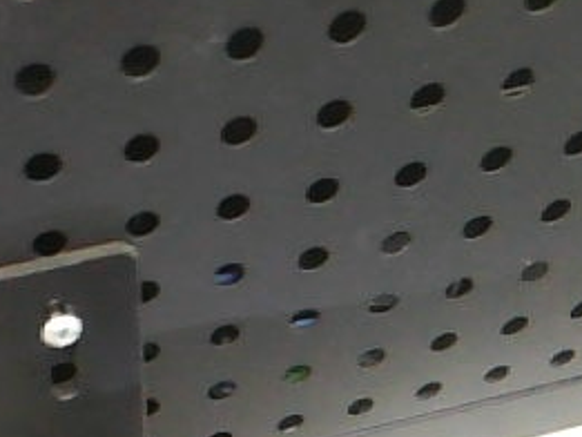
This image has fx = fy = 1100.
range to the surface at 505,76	18.8 centimetres
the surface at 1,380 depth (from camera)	18.6 centimetres
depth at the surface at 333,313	21.2 centimetres
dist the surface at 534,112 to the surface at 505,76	1.1 centimetres
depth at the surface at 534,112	19.6 centimetres
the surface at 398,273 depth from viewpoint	21.1 centimetres
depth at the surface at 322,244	19.8 centimetres
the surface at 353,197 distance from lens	19.3 centimetres
